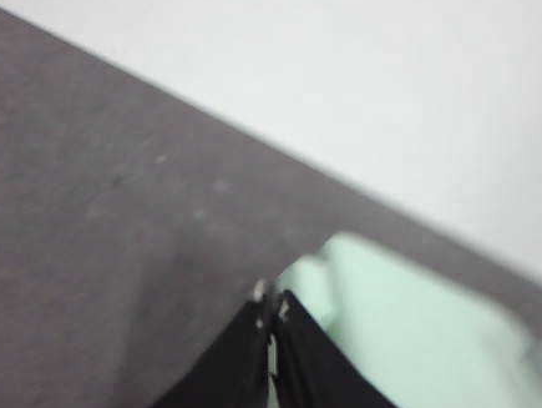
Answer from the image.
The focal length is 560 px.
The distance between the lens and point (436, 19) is 27.6 inches.
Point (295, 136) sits 29.9 inches from the camera.
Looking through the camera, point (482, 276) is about 29.2 inches away.
